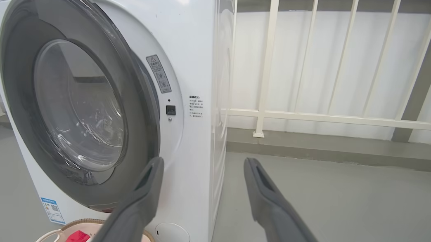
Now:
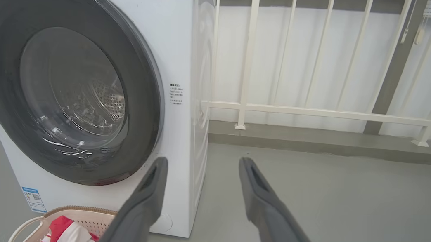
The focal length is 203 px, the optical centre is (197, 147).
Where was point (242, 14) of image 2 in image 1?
[260, 19]
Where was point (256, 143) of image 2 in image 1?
[276, 151]
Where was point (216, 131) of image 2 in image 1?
[233, 139]
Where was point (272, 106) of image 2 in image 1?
[292, 113]
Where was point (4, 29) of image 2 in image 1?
[24, 44]
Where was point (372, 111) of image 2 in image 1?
[402, 117]
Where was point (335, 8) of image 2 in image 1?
[359, 10]
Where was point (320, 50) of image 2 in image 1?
[344, 54]
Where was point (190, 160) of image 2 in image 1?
[209, 175]
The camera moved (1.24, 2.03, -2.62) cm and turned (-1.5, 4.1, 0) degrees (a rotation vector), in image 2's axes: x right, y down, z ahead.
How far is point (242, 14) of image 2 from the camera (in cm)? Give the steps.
Match in image 1: (260, 19)
Lens distortion: small
Without the rotation = (260, 19) rotated by (1.5, -4.1, 0) degrees = (245, 14)
Disparity in x = 245 − 242 = 3 px, too small to triangulate
Depth ≈ 116.1 cm
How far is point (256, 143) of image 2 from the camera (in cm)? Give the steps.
Match in image 1: (276, 151)
Lens distortion: small
Without the rotation = (276, 151) rotated by (1.5, -4.1, 0) degrees = (260, 146)
Disparity in x = 260 − 256 = 4 px, too small to triangulate
Depth ≈ 128.4 cm
